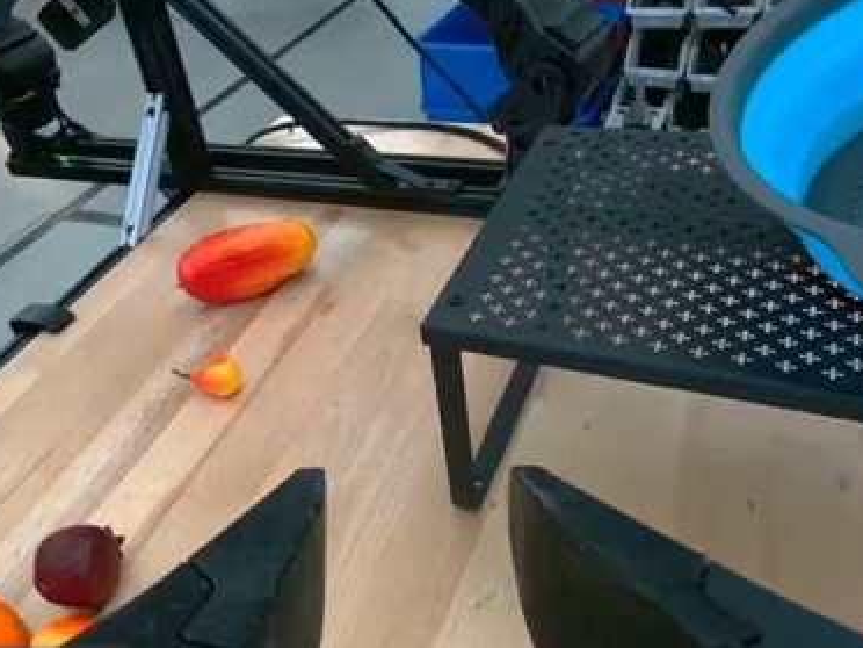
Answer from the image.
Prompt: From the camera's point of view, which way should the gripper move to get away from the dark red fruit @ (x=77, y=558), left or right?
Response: right

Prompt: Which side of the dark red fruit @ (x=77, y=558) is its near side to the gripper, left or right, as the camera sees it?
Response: right

